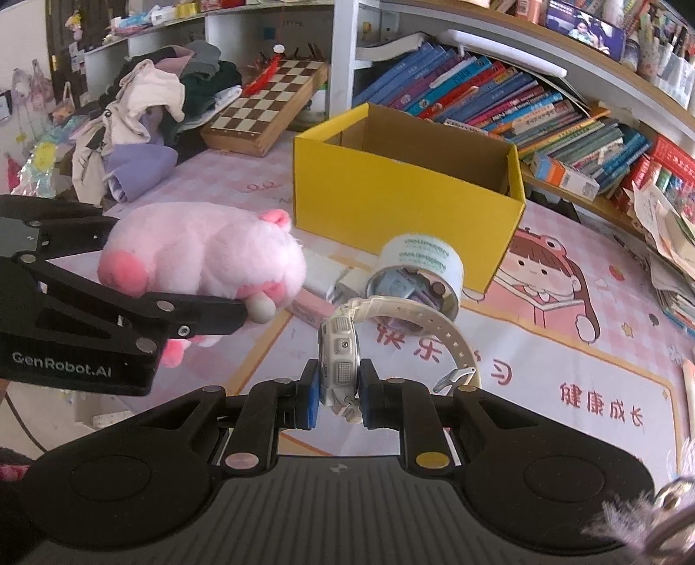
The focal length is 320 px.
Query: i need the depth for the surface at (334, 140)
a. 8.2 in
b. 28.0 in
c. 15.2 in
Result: c
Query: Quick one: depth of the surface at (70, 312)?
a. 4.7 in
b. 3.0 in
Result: b
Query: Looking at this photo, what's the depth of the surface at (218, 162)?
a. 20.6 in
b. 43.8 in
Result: a
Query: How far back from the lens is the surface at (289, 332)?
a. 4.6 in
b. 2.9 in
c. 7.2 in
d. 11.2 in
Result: d
